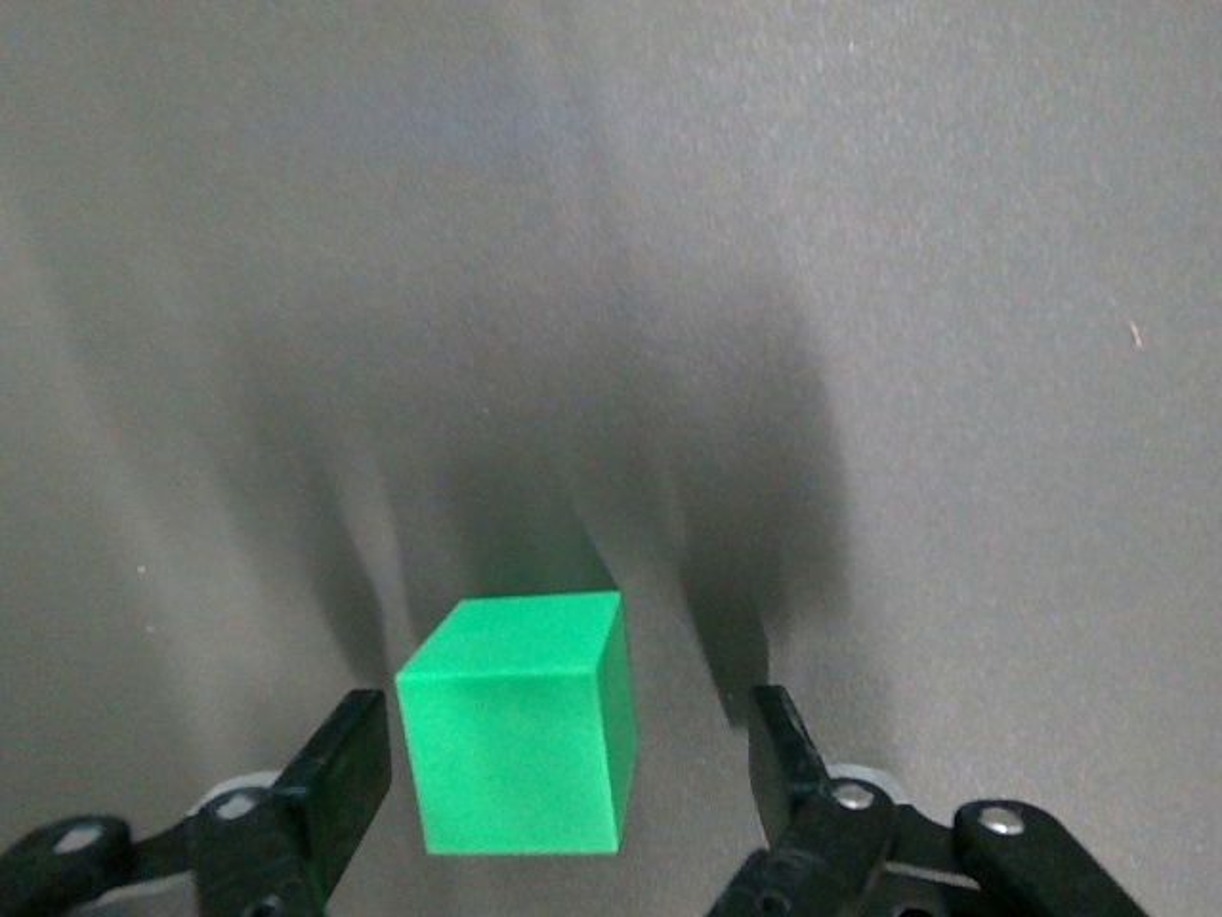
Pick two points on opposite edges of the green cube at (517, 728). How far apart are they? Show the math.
Physical span ~ 4.9 cm
Edge pixels: (506, 596), (529, 855)
Apparent span = sqrt((529 - 506)**2 + (855 - 596)**2) = 260 px
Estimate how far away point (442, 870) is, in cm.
16.7
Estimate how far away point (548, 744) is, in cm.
12.2
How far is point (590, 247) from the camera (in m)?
0.14
